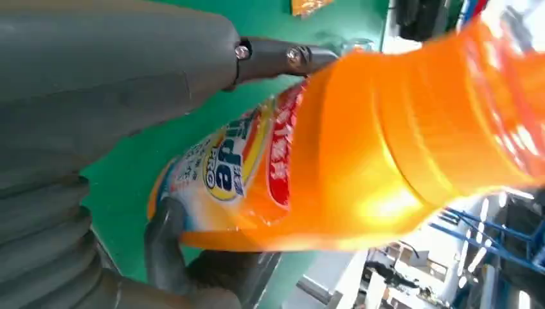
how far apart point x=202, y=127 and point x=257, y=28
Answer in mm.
Somewhere around 152mm.
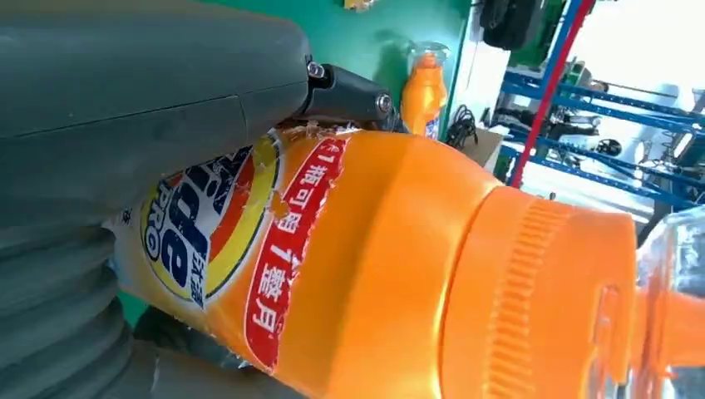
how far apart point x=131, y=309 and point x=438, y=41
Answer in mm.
Somewhere around 631mm.
